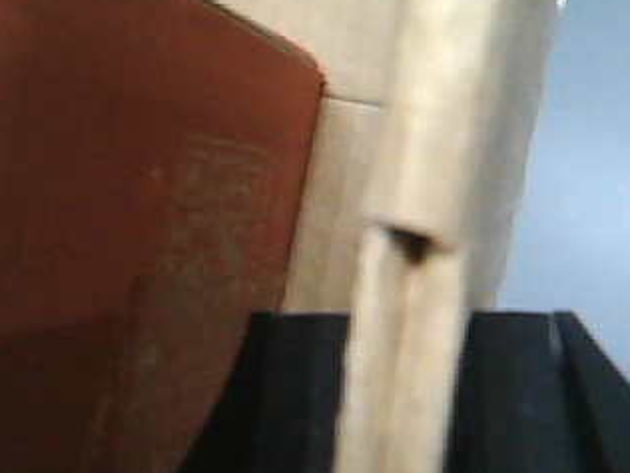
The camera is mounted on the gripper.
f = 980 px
does the camera sit more than 30 centimeters from the point at (192, 224)
Yes or no?
No

I want to know how far the point at (407, 4) is from the camera. [centimetres] A rough figure will do. Tell me briefly.
It's 8 centimeters away.

Can you tell if the point at (629, 398) is more than 4.7 centimeters away from the camera? Yes or no?
Yes

Please estimate how far the point at (629, 398) lies from the point at (407, 4). [centimetres] A rough figure will do. Tell me briefly.
roughly 4 centimeters

Looking at this photo, what's the depth of the point at (465, 402), in centimetres? A rough figure will do. Tell me briefly.
Estimated at 9 centimeters.

Compare the point at (136, 452) with the point at (128, 192): which one is closer to the camera? Tell me briefly.
The point at (128, 192) is nearer the lens.

What's the depth of the point at (174, 396) in this frame, in centimetres? A rough figure will do. Tell me briefly.
19 centimeters, roughly.

